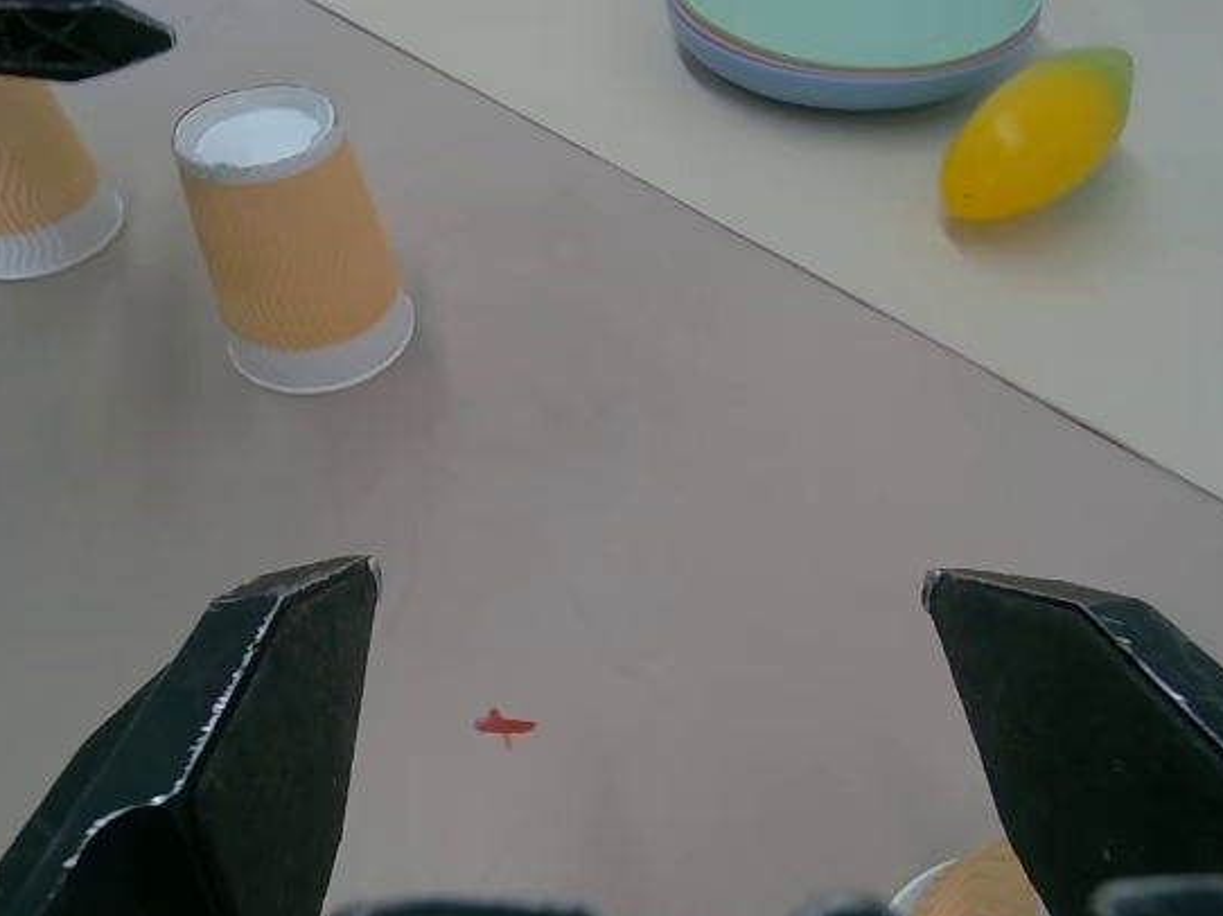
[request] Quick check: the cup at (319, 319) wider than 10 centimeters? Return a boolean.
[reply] false
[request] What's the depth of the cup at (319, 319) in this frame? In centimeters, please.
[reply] around 31.2 centimeters
